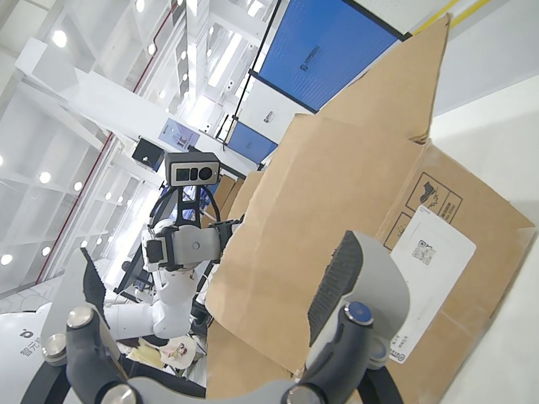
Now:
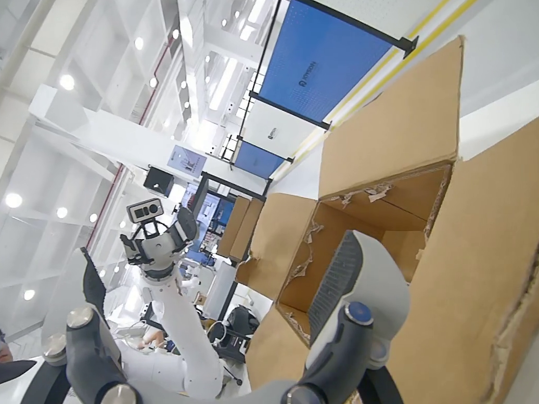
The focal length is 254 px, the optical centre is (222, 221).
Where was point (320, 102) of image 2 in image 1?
[320, 89]
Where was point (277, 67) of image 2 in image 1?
[280, 47]
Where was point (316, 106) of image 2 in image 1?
[315, 94]
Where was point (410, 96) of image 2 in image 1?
[393, 76]
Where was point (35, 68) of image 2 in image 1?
[26, 20]
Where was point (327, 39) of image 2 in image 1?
[334, 24]
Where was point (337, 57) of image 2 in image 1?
[342, 44]
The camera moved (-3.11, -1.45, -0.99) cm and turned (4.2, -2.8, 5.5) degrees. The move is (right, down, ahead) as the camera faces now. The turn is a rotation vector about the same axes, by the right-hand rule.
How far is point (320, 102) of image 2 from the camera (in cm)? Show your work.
In image 1: (320, 89)
Lens distortion: small
With the camera's turn undone = (320, 89) rotated by (-4.2, 2.8, -5.5) degrees = (319, 101)
Disparity in x = 319 − 320 = -1 px, too small to triangulate
Estimated depth ≈ 294.7 cm
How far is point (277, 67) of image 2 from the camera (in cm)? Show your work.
In image 1: (280, 47)
Lens distortion: too large to triangulate
Estimated depth ≈ 267.3 cm
